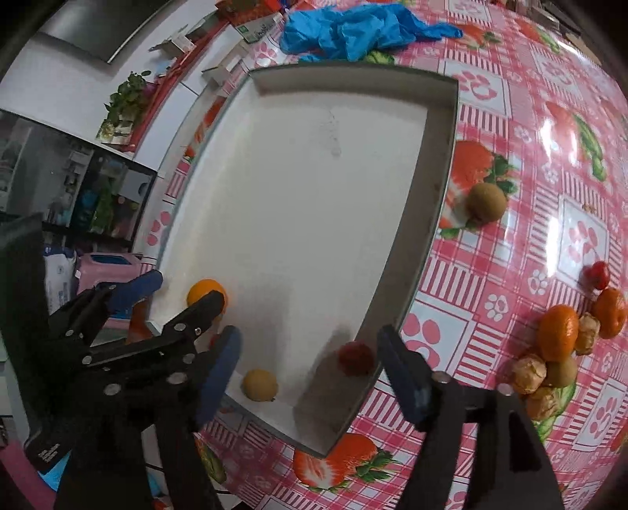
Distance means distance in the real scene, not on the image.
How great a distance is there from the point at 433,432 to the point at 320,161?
190 mm

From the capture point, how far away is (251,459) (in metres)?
0.183

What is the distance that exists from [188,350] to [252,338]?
0.077 m

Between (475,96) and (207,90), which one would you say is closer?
(475,96)

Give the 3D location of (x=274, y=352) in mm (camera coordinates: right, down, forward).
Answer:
(-27, 66, 180)

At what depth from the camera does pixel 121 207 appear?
42.22 inches

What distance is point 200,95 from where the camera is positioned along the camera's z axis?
1.118m

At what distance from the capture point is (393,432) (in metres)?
0.141

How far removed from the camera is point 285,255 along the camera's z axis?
18.6 centimetres

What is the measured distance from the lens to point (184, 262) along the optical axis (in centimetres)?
22.7

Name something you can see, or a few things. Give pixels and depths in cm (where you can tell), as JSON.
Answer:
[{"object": "reddish fruit", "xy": [356, 359], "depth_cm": 14.3}, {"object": "small red fruit", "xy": [597, 275]}, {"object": "pink tablecloth", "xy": [510, 255], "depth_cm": 12.5}, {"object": "kiwi", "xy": [487, 202], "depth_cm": 11.9}, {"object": "pale yellow fruit", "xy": [260, 385], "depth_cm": 16.1}]

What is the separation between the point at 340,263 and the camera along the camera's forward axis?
16.9 cm

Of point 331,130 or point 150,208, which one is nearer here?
point 331,130

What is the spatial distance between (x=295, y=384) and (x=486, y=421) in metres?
0.142

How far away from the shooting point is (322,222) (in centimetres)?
17.7

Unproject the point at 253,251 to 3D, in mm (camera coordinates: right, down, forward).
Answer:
(-46, -14, 198)

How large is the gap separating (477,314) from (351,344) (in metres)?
0.090

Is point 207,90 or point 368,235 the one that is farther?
point 207,90
